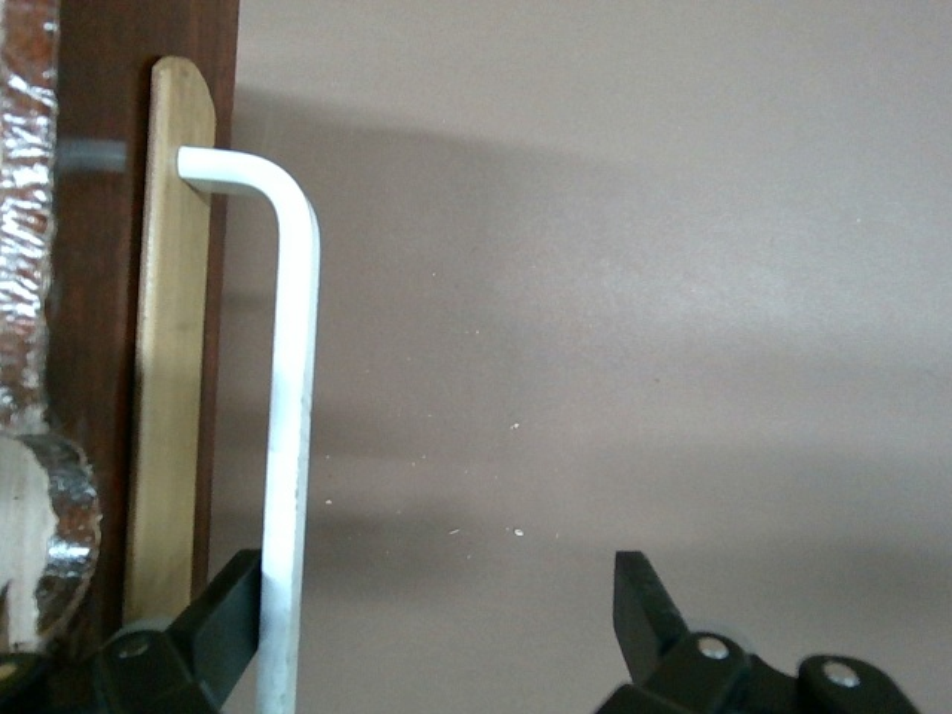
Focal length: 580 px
<question>How far do I shift left or right to line up with the white handle at (x=213, y=170)? Report lengths in inches. Tell me briefly.</question>
<answer>2.0 in left to line up with the white handle at (x=213, y=170).</answer>
<question>Give me the depth of the white handle at (x=213, y=170). Report lengths in inches. Tell me briefly.</question>
<answer>Roughly 5.2 in.</answer>
